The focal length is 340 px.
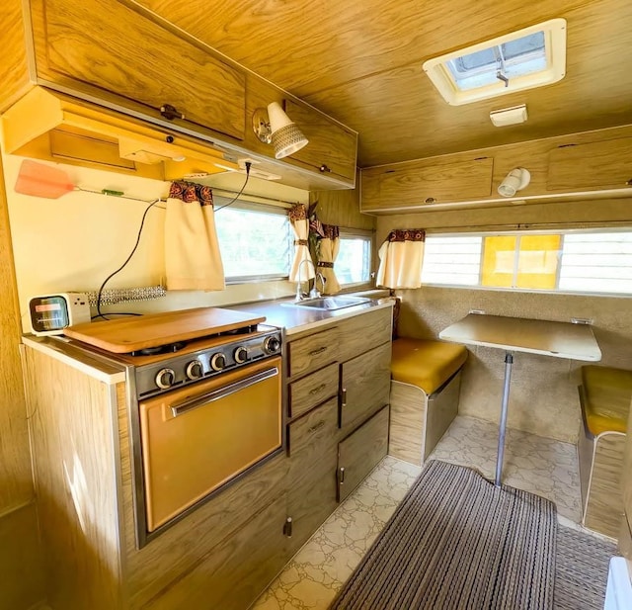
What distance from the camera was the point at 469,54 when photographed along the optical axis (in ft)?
4.58

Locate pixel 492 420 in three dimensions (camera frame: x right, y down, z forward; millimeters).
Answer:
(1560, 1023, 3014)

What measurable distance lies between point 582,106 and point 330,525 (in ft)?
8.53

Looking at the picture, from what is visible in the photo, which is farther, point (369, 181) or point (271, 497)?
point (369, 181)

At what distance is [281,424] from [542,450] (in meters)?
2.30

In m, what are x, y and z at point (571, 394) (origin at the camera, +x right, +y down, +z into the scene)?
(2.03, 0.71, 2.70)

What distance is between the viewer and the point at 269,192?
2174mm

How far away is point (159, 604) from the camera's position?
3.34 ft

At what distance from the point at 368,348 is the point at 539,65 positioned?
1.56 metres

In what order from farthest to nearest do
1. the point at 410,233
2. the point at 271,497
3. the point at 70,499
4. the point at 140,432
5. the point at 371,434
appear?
the point at 410,233, the point at 371,434, the point at 271,497, the point at 70,499, the point at 140,432

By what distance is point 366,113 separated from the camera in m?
1.88

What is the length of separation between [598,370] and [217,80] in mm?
3007

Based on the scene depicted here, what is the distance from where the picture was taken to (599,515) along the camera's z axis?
1.81 metres

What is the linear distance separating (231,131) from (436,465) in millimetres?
2383

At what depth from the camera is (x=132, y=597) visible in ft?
3.12

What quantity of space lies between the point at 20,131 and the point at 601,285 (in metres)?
3.44

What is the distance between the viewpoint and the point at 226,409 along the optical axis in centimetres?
116

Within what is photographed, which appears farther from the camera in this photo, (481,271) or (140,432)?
(481,271)

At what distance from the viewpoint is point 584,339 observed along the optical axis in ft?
6.93

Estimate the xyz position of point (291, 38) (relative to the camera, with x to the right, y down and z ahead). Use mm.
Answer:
(-88, -967, 1234)

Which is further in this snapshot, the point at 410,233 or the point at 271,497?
the point at 410,233

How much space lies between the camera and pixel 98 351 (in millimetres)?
1022

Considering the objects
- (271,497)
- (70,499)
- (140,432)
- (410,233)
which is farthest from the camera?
(410,233)
